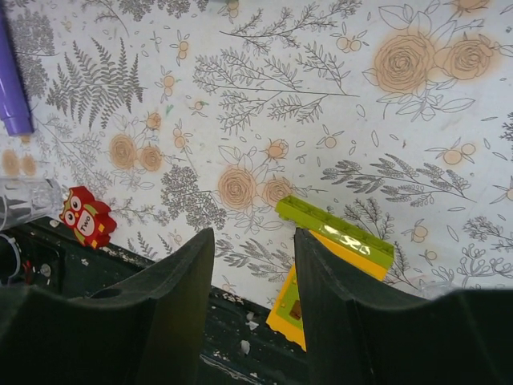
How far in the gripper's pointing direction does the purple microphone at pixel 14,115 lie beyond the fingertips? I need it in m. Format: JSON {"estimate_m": 0.242}
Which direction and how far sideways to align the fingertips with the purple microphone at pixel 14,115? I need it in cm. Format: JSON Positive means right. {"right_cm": -30.0}
